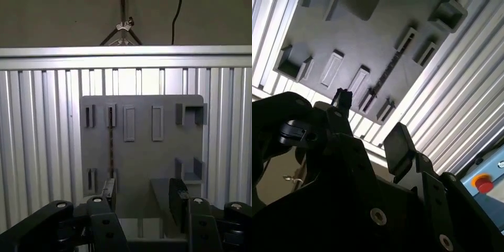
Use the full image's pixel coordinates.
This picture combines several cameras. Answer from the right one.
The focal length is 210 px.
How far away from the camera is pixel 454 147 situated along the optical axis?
1.378ft

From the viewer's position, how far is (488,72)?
13.81 inches

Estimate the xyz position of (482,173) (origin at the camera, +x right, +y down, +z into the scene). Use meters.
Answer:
(0.196, 0.089, 0.401)

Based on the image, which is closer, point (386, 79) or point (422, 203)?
point (422, 203)

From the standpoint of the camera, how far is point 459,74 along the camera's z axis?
1.144ft

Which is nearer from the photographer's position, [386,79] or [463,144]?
[386,79]

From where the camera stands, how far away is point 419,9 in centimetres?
29.2

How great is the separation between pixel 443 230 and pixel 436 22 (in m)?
0.268

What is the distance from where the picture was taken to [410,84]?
343 millimetres

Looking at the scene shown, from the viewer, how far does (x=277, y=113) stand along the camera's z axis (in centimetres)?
8.7

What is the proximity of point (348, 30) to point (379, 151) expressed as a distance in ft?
0.744

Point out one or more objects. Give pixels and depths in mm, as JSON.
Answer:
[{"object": "plate", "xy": [354, 36], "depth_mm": 301}, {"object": "ram", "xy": [388, 71], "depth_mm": 320}]

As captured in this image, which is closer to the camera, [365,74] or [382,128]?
[365,74]

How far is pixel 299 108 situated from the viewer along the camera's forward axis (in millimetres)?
97

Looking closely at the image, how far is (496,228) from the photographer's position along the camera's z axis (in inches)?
3.50

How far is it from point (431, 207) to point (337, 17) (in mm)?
288

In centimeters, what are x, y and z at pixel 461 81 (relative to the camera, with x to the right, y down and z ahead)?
(13.9, -7.3, 35.6)
